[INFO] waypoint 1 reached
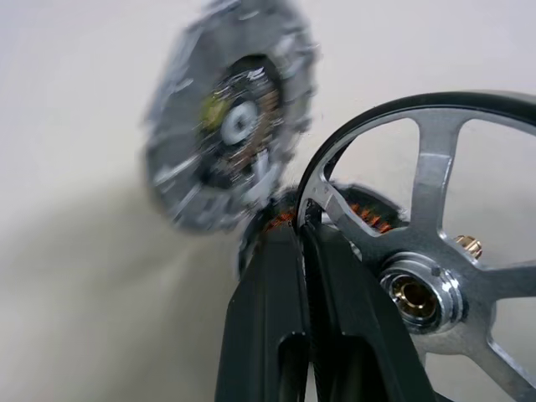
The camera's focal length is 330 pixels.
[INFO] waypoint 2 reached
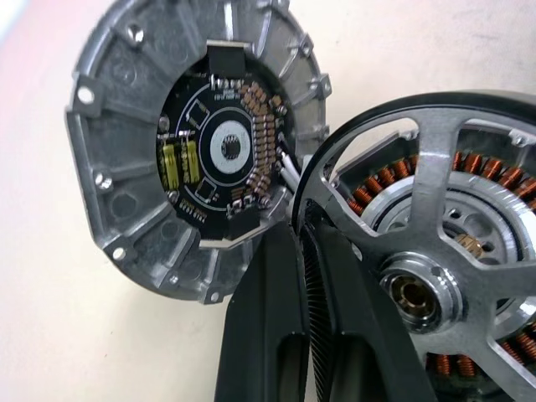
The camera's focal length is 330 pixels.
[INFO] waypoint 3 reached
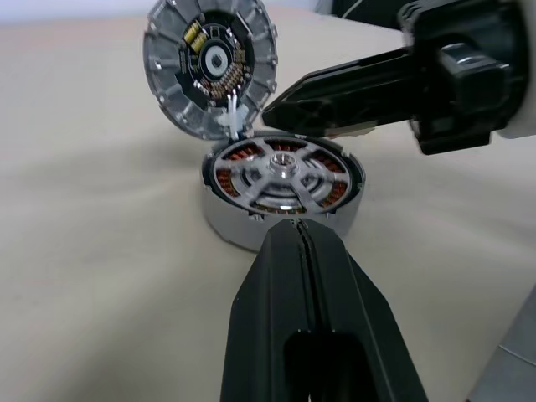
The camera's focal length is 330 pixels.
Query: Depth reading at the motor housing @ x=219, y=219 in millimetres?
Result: 176 millimetres
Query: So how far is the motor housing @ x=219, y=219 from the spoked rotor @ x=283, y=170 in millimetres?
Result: 50 millimetres
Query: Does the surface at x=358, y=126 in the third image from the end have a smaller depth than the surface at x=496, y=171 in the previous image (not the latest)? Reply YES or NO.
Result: YES
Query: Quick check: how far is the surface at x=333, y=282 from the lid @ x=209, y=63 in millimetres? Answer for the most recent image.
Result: 169 millimetres
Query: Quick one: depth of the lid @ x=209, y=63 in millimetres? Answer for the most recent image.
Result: 195 millimetres
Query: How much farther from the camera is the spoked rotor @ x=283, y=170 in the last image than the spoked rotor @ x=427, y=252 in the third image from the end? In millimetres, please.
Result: 122 millimetres
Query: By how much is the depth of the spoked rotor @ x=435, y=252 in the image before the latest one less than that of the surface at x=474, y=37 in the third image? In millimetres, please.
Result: 41 millimetres
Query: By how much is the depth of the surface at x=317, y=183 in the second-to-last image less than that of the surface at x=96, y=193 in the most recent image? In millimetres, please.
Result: 105 millimetres
